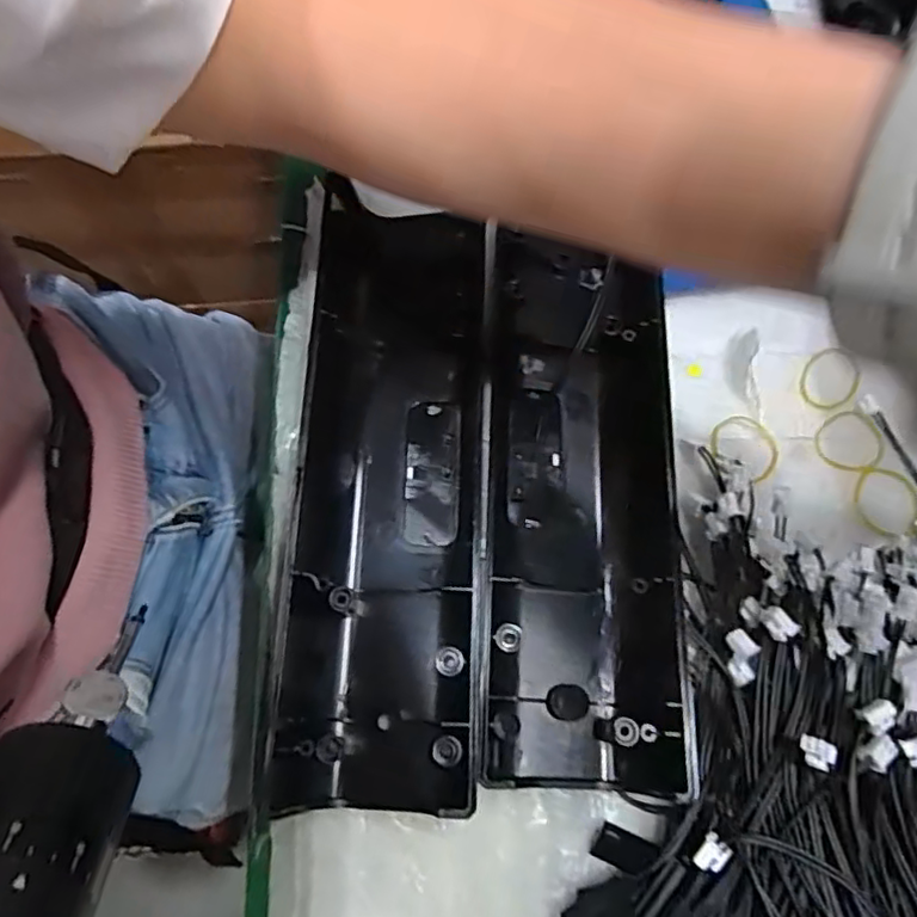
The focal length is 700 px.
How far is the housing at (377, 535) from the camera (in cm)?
27.5
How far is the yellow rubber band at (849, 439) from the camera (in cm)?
30.4
